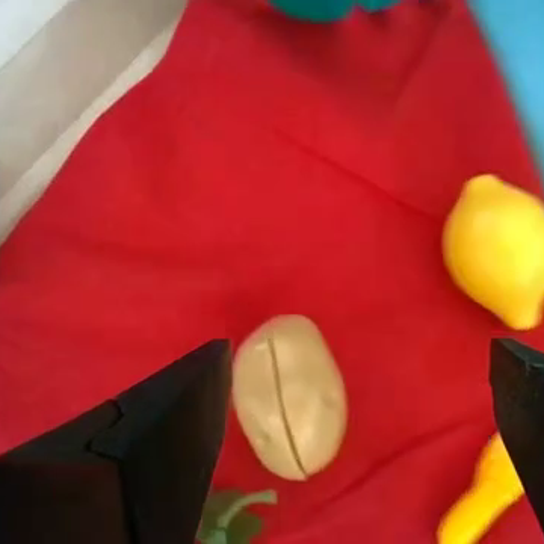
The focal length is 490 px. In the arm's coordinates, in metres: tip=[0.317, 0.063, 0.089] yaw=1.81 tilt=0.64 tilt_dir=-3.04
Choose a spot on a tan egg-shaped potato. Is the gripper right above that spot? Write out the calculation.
Tan egg-shaped potato: pixel (289, 384)
Going straight down, the gripper lands at: (316, 381)
Error right in the picture ≈ -0.009 m
Error up in the picture ≈ -0.001 m
Picture right, in the arm's axes = (cos(yaw), sin(yaw)) = (cos(1.81), sin(1.81)) = (-0.237, 0.972)
Picture up, in the arm's axes = (-sin(yaw), cos(yaw)) = (-0.972, -0.237)
Move = error right · picture right + error up · picture up = -0.009 · (-0.237, 0.972) + (-0.001) · (-0.972, -0.237) = (0.003, -0.009) m
Goal = tip + move = (0.317, 0.063) + (0.003, -0.009) = (0.320, 0.054) m
Length of the move = √(0.003² + (-0.009)²) = 0.009 m
Lined up (within 0.02 m)? 0.009 < 0.02, so yes
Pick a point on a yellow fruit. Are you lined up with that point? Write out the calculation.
Yellow fruit: pixel (500, 234)
Going straight down, the gripper lands at: (316, 381)
Error right in the picture ≈ 0.071 m
Error up in the picture ≈ 0.055 m
Picture right, in the arm's axes = (cos(yaw), sin(yaw)) = (cos(1.81), sin(1.81)) = (-0.237, 0.972)
Picture up, in the arm's axes = (-sin(yaw), cos(yaw)) = (-0.972, -0.237)
Move = error right · picture right + error up · picture up = 0.071 · (-0.237, 0.972) + 0.055 · (-0.972, -0.237) = (-0.070, 0.056) m
Goal = tip + move = (0.317, 0.063) + (-0.070, 0.056) = (0.247, 0.119) m
Length of the move = √((-0.070)² + 0.056²) = 0.090 m
Lined up (within 0.02 m)? 0.090 ≥ 0.02, so no
